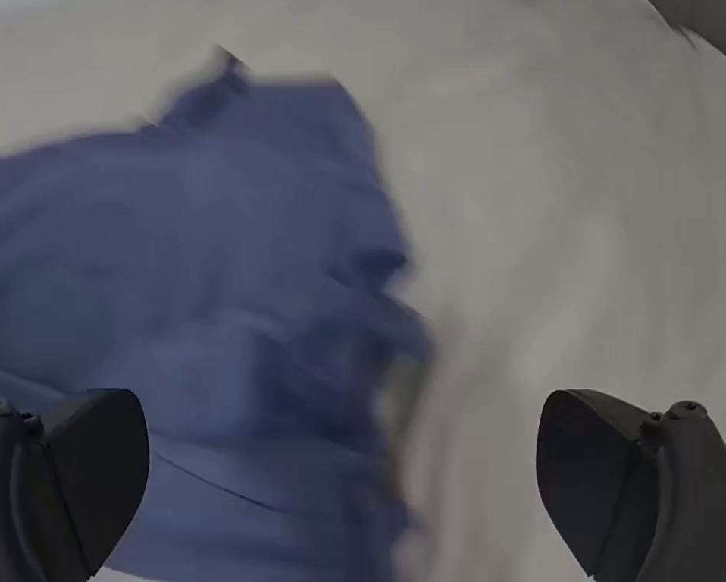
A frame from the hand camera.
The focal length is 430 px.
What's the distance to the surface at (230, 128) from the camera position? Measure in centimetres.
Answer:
About 38.3 centimetres
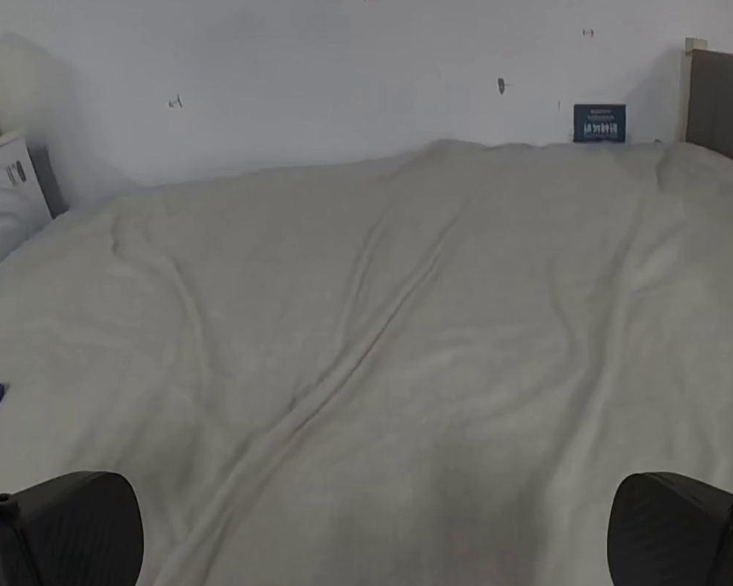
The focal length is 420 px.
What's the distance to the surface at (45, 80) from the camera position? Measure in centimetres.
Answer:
About 108.7 centimetres
